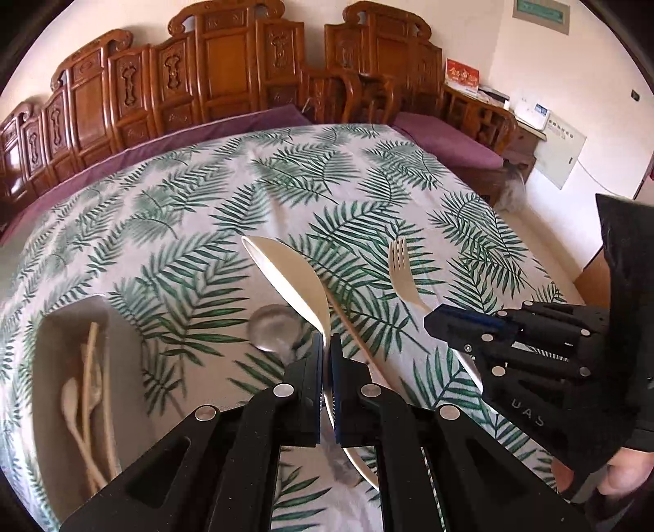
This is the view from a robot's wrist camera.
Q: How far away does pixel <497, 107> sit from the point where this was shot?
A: about 76.4cm
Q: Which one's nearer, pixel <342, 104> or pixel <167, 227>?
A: pixel <167, 227>
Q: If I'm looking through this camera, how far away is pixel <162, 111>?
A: about 74.1cm
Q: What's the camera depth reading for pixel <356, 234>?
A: about 28.2cm
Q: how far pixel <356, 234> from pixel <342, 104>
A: about 59.1cm
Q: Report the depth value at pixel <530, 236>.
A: about 117.2cm
